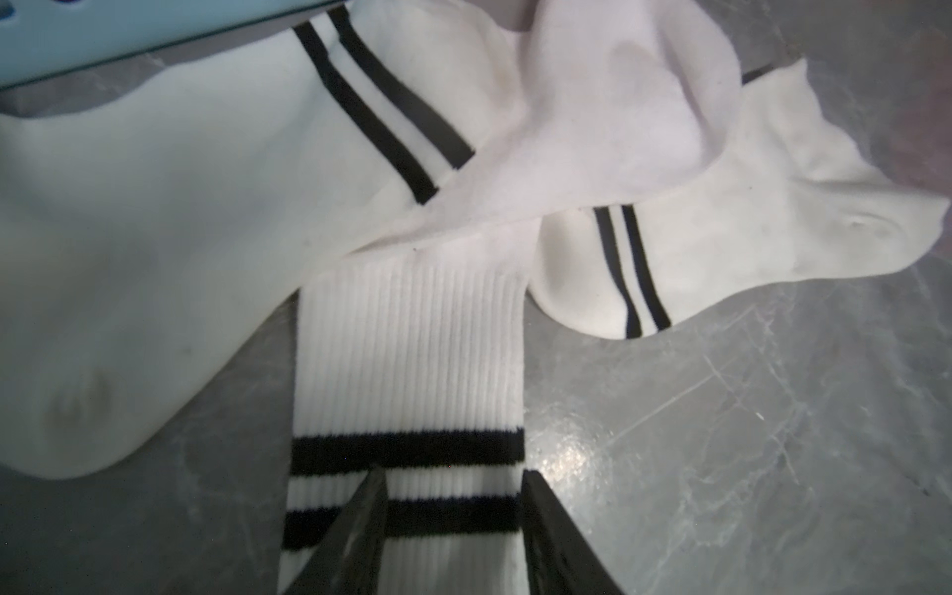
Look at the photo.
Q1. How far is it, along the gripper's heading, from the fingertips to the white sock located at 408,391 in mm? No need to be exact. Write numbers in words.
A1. eighteen millimetres

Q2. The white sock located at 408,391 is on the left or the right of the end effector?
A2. left

